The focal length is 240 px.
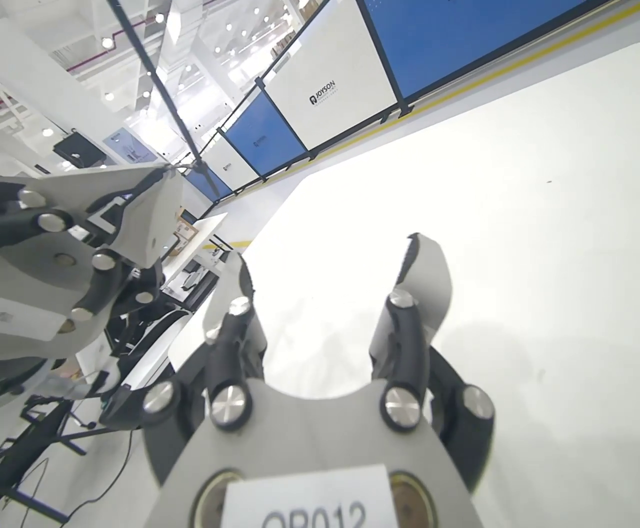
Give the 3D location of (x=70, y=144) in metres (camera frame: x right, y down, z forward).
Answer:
(-4.233, -1.805, 3.696)

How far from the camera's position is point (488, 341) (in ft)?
0.537

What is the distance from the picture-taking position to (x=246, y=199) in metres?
3.441

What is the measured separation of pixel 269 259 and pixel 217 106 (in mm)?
6116

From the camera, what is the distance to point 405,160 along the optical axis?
392 mm

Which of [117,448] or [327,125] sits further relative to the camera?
[327,125]

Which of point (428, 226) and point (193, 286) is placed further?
point (193, 286)

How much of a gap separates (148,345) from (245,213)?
1.914 metres

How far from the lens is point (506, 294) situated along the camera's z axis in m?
0.177

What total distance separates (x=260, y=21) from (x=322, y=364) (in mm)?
6817

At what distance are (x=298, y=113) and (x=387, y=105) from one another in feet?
3.156

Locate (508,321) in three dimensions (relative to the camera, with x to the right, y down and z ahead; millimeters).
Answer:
(135, 50, 164)

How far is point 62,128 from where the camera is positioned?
352.0 cm

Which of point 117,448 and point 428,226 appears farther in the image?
point 117,448

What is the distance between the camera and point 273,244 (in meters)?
0.491

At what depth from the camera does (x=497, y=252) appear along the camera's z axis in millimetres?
201

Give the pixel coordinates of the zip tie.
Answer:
[165, 96]

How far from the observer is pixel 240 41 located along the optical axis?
4.713 metres
